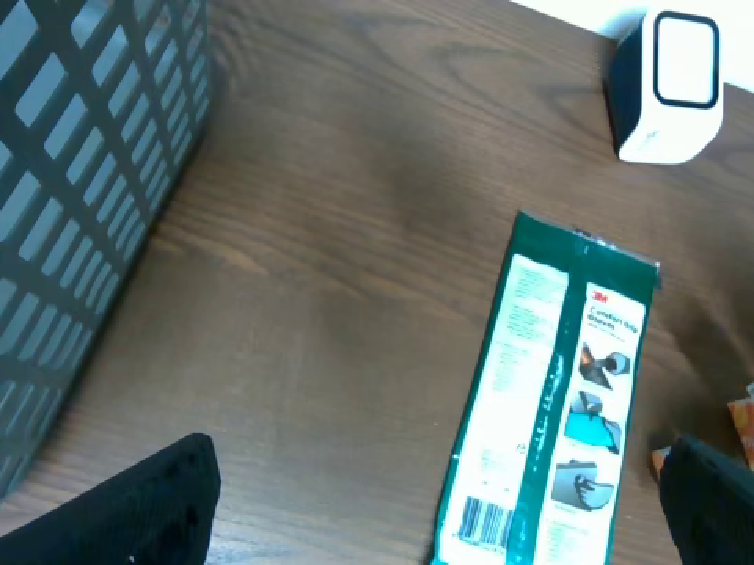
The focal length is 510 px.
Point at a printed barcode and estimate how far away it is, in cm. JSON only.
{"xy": [484, 531], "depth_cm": 36.2}
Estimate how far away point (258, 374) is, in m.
0.367
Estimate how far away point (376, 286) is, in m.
0.407
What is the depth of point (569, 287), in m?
0.439
